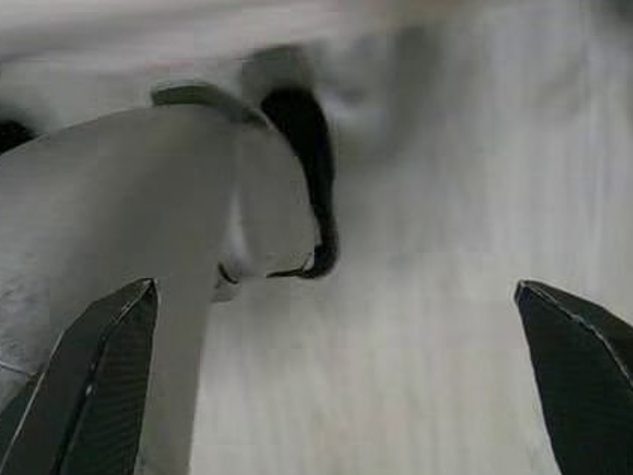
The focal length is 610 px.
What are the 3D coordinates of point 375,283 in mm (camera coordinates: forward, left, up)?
(630, -59, -46)

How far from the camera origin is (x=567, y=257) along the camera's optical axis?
2.028 feet

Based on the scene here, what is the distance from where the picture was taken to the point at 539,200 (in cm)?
60.4

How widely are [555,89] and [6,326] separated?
0.570m

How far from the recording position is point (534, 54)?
56.9 centimetres

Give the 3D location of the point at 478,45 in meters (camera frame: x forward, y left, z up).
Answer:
(0.567, -0.149, 0.177)

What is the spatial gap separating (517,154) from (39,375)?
567mm

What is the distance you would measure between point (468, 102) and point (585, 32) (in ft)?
0.394

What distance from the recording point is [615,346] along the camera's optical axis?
0.287ft

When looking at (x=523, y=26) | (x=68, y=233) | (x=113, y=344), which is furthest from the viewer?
(x=523, y=26)

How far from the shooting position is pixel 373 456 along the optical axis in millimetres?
674

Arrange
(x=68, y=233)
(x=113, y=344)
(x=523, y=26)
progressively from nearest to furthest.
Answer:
(x=113, y=344) < (x=68, y=233) < (x=523, y=26)

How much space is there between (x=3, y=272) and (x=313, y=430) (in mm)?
591

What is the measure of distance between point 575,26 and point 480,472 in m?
0.462

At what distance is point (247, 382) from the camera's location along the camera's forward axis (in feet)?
2.157

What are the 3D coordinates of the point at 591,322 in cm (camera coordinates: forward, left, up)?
(9.4, -4.1, -1.3)

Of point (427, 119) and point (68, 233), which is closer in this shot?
point (68, 233)

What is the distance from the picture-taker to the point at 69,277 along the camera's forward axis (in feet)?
0.395

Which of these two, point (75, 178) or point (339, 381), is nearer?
point (75, 178)

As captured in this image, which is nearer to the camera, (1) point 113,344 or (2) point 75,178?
(1) point 113,344

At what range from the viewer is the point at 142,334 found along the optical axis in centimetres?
9.5

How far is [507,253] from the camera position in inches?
24.30

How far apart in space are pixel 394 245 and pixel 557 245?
0.159 metres
